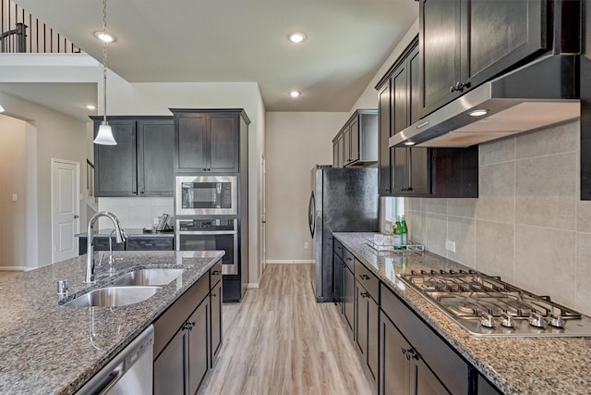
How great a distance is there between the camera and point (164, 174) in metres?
4.27

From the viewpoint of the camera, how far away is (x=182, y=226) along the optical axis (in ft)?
12.8

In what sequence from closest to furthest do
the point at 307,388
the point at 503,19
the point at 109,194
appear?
the point at 503,19
the point at 307,388
the point at 109,194

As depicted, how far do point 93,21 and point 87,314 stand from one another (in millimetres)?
2982

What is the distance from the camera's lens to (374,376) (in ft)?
6.59

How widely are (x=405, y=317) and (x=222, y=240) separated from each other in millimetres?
2867

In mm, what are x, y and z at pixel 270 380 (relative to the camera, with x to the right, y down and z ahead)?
(-194, 1400, 2326)

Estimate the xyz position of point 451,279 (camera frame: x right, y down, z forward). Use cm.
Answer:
(86, 45, 168)

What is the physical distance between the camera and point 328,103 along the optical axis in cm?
548

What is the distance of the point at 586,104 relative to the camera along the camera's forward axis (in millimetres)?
872

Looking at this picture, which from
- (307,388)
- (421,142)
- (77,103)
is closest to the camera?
(421,142)

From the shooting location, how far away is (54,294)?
147cm

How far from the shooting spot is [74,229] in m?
6.50

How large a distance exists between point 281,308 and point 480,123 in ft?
10.3

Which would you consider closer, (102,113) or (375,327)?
(375,327)

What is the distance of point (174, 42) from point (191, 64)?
578 millimetres

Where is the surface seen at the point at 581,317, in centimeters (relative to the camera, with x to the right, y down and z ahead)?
(107, 45, 114)

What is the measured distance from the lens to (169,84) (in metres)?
4.56

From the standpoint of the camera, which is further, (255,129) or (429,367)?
(255,129)

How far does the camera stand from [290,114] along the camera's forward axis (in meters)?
6.08

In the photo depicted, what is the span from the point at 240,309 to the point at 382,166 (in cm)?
243

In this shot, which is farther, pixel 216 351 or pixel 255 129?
pixel 255 129

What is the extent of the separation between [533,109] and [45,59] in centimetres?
588
